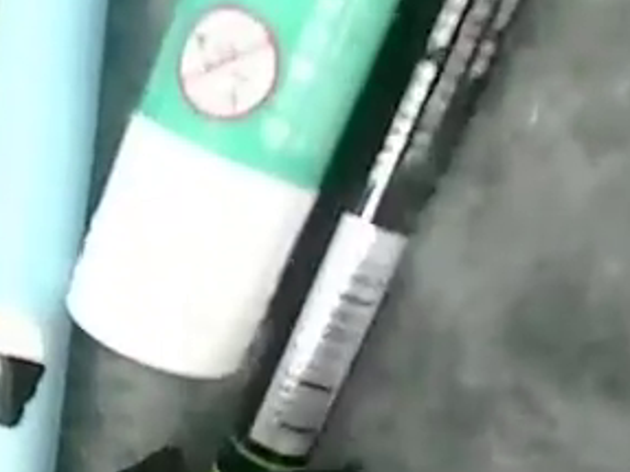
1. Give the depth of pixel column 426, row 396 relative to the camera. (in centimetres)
Approximately 11.7 centimetres
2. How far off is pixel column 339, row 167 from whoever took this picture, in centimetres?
Approximately 10.5 centimetres
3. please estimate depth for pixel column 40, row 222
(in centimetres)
Approximately 10.2 centimetres
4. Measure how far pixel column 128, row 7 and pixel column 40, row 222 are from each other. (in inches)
Approximately 1.0 inches
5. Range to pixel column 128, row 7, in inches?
Approximately 4.1 inches
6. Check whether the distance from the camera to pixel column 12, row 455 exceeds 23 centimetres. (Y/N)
N
